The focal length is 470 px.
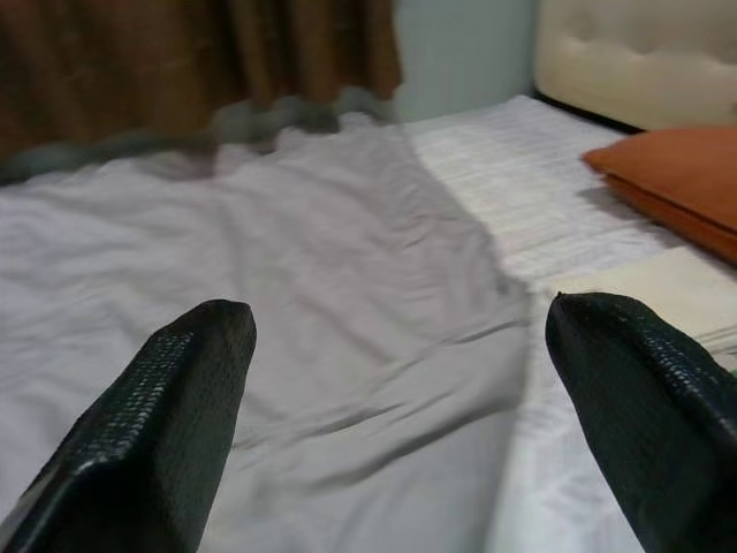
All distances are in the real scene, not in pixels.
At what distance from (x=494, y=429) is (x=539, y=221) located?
1.334 feet

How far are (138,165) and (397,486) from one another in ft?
2.81

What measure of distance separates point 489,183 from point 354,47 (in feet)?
1.30

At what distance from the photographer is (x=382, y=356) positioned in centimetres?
47.7

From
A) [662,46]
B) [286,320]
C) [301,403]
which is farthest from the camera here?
[662,46]

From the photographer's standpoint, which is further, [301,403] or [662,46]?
[662,46]

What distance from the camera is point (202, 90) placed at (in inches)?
32.99

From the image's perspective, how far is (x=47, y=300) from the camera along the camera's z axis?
0.62 meters

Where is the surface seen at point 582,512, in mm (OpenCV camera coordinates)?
(165, 184, 362)

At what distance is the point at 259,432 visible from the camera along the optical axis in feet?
1.34

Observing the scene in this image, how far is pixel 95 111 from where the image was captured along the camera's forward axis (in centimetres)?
86.3

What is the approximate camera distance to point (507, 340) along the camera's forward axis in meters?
0.43

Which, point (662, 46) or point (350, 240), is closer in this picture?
point (350, 240)

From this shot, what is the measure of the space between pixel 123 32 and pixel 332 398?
72.7cm

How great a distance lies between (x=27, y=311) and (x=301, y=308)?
36.7cm

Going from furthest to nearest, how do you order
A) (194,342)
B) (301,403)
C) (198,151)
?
(198,151) → (301,403) → (194,342)

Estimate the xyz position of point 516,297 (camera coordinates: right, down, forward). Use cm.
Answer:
(15.7, 2.2, 50.3)

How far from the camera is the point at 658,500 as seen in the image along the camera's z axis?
0.07 meters

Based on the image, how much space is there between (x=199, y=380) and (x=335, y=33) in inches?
37.09

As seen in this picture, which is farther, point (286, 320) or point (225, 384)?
point (286, 320)

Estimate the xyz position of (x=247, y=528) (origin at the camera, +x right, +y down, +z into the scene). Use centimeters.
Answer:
(-8.0, 16.2, 29.9)

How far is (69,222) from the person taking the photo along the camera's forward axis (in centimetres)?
78.8

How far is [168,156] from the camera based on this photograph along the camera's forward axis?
0.95m
